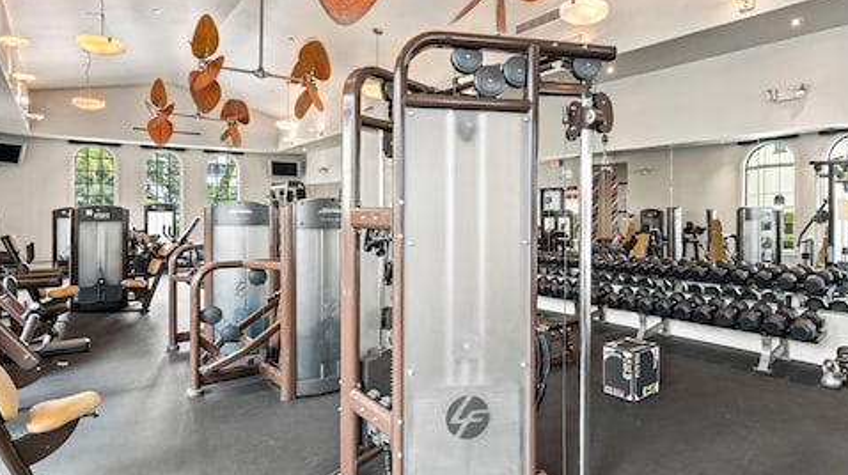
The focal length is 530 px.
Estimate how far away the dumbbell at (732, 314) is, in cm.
527.0
